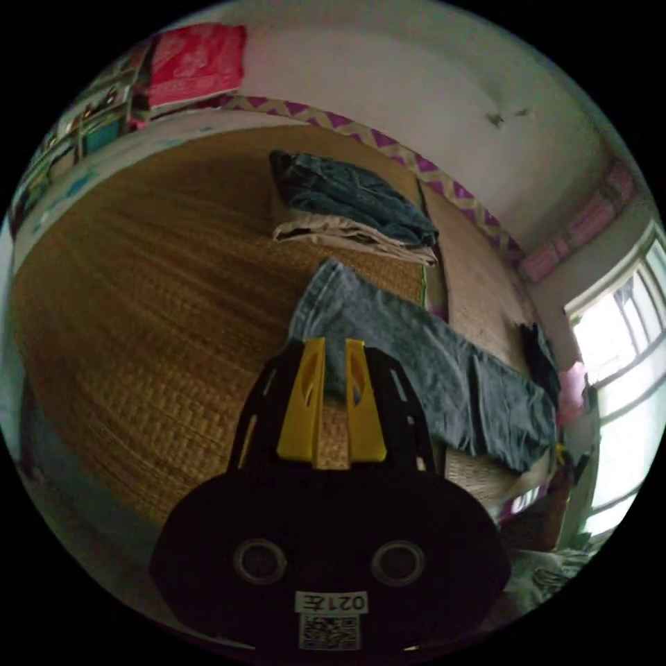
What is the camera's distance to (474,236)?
3.905 feet

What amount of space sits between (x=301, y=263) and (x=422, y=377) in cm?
31.7

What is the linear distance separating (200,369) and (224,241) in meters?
0.241

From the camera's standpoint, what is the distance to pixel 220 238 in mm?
309

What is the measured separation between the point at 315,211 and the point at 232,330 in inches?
10.93

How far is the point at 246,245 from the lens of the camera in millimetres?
322

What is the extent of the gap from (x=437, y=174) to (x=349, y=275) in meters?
1.988

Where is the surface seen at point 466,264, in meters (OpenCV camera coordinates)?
(0.622, -0.350, 0.765)

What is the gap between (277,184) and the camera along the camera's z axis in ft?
1.156

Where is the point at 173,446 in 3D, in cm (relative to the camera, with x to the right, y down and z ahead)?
(-19.8, 13.1, 16.9)

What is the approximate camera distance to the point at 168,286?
0.240 meters

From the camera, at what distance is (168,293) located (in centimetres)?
23.7

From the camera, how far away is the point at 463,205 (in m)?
1.488

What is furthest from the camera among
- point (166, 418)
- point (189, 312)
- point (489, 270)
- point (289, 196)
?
point (489, 270)

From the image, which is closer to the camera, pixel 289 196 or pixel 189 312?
pixel 189 312

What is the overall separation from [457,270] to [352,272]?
1.840ft

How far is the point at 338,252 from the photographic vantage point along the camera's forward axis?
15.58 inches

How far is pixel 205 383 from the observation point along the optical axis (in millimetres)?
217

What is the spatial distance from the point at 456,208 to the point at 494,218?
541 millimetres

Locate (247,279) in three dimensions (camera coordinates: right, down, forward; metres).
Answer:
(-0.144, -0.098, 0.297)

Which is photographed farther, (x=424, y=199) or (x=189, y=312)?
(x=424, y=199)

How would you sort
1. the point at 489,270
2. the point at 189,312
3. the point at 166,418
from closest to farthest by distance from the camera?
the point at 166,418 → the point at 189,312 → the point at 489,270

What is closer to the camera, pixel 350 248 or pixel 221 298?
pixel 221 298
